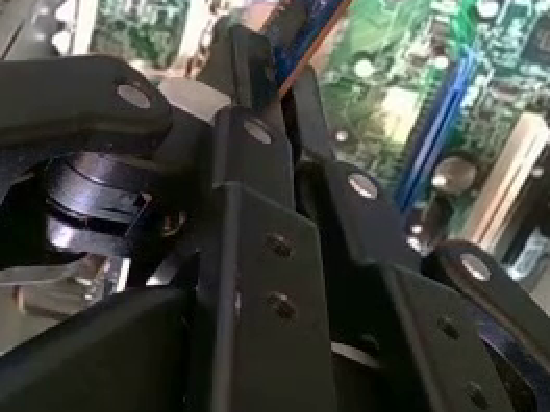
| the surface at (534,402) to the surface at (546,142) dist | 29.1 cm |
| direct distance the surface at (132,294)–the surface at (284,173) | 3.6 cm |
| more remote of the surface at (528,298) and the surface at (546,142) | the surface at (546,142) |
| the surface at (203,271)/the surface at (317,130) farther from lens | the surface at (317,130) |
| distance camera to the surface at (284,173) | 11.5 cm |
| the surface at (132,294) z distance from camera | 8.6 cm |
